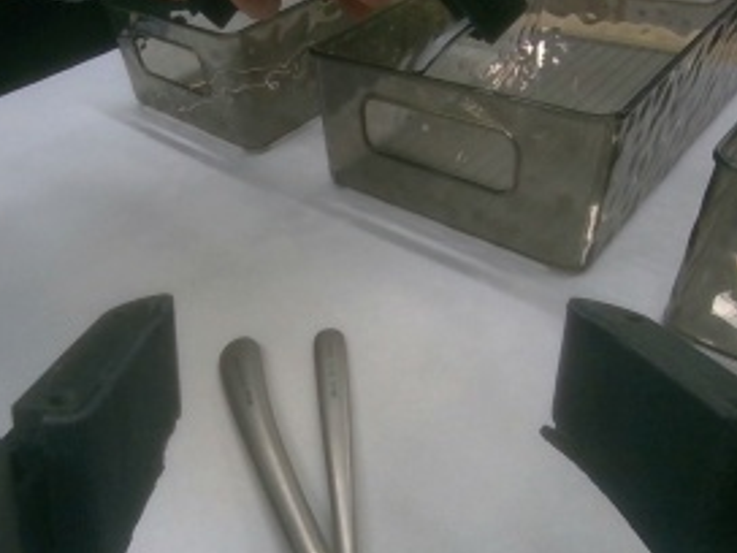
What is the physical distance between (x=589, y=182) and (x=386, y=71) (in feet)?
0.325

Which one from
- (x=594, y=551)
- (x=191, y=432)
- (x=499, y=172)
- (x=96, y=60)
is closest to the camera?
(x=594, y=551)

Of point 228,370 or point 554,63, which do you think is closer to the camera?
point 228,370

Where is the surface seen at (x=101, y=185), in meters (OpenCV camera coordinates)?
(-0.170, -0.058, 0.362)

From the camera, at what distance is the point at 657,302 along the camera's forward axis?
0.839 ft

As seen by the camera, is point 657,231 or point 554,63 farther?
point 554,63

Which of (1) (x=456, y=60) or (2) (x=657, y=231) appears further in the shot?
(1) (x=456, y=60)

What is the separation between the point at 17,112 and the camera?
45.5cm

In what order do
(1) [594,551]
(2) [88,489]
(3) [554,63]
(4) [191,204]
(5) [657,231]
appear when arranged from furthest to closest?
(3) [554,63], (4) [191,204], (5) [657,231], (1) [594,551], (2) [88,489]

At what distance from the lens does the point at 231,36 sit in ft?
1.066

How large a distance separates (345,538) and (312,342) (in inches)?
3.46

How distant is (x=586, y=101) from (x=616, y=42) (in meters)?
0.098

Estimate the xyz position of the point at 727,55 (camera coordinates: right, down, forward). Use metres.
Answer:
(0.179, -0.111, 0.315)

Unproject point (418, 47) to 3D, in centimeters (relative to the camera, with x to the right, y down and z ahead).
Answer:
(2.9, -13.8, 36.3)

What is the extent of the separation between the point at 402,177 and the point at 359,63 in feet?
0.193

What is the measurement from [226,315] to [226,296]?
0.54 inches

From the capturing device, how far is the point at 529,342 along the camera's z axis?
0.799ft

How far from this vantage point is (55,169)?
1.257 ft

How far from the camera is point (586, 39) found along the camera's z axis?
1.496ft

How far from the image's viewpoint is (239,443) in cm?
21.5

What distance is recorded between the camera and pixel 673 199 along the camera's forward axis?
0.306 metres

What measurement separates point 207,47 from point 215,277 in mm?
145

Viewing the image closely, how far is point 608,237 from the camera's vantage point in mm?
275
